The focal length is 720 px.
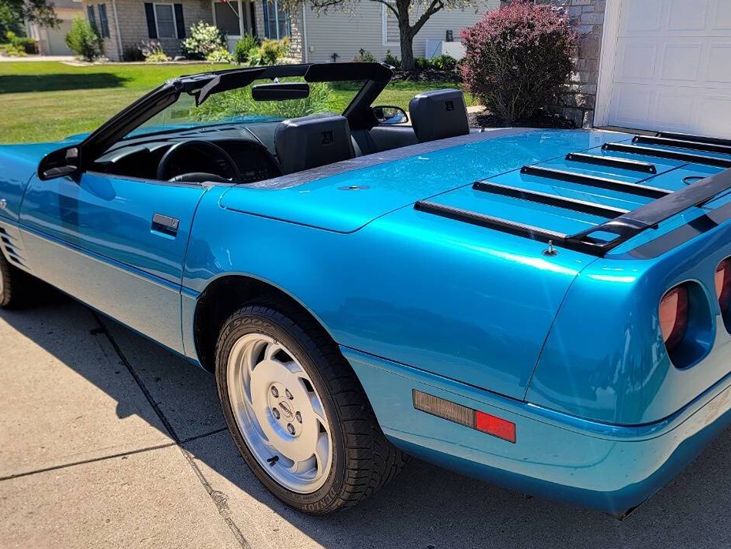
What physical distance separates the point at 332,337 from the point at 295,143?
93cm

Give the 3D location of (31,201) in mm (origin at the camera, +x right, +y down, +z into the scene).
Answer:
(-1622, -352, 3640)

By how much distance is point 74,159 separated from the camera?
129 inches

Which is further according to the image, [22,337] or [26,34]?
[26,34]

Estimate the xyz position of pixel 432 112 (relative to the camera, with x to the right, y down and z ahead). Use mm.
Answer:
(310, -745, 3359)

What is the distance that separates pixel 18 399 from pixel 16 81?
24.5m

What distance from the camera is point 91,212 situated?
3144 millimetres

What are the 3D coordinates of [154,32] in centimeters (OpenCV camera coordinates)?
(-967, -1109, 3445)

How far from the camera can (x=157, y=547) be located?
7.97 feet

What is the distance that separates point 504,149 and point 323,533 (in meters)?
1.62

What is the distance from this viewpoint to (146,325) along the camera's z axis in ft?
9.94

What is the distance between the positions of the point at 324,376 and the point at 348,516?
639mm

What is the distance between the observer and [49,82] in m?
24.0

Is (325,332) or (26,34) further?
(26,34)

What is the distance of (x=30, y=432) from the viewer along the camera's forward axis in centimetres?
321

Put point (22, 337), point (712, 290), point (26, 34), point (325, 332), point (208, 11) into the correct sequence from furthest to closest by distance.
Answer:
1. point (26, 34)
2. point (208, 11)
3. point (22, 337)
4. point (325, 332)
5. point (712, 290)

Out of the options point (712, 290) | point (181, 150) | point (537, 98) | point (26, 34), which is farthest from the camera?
point (26, 34)

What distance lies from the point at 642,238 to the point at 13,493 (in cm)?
243

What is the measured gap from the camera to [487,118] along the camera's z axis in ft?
36.0

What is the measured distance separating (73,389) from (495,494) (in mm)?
2155

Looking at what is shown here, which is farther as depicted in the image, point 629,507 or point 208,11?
point 208,11

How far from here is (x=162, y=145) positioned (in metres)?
3.49

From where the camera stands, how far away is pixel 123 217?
295 cm
